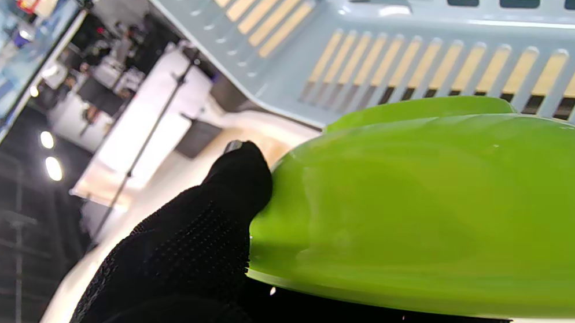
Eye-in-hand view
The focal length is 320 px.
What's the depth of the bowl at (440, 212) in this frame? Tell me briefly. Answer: 0.09 m from the camera.
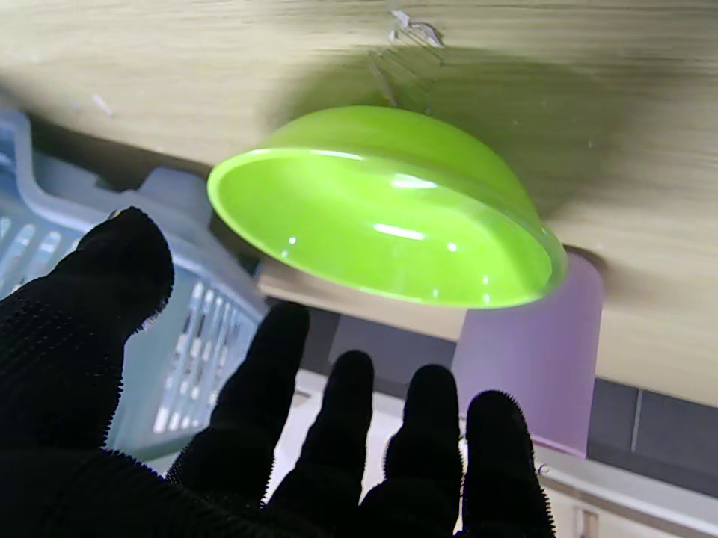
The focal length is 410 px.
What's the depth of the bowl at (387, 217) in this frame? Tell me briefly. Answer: 0.24 m from the camera.
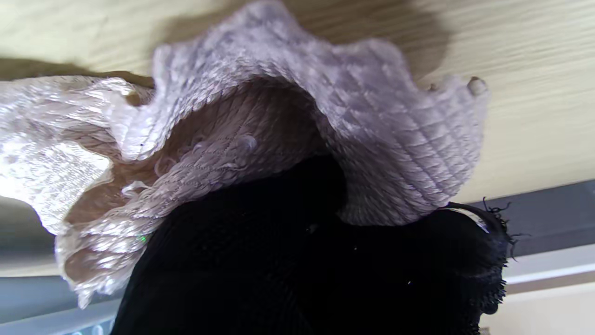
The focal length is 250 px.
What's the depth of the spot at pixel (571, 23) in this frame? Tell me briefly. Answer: 0.07 m from the camera.
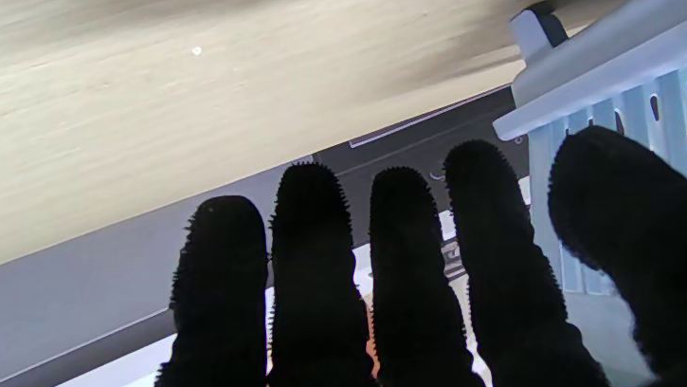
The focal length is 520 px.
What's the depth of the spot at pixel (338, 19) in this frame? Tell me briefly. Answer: 0.21 m from the camera.
